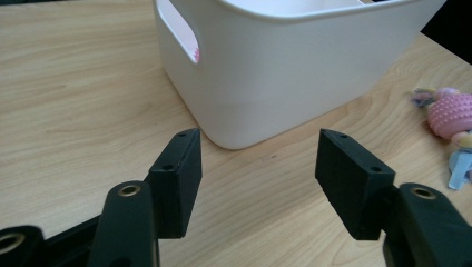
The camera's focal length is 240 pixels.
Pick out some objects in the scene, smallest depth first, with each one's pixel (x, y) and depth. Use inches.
1. white plastic bin: [249, 72]; 6.1 in
2. pink bumpy toy: [450, 112]; 11.1 in

